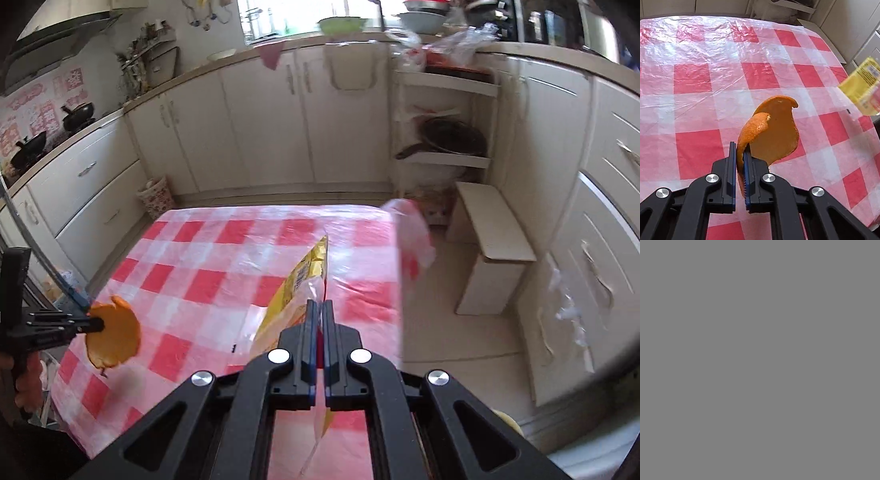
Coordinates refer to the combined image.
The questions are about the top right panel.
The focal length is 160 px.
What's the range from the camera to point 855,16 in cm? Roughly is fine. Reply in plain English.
63 cm, roughly.

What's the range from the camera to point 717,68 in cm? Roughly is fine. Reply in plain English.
24 cm, roughly.

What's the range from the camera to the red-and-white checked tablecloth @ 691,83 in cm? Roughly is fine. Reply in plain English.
21 cm, roughly.

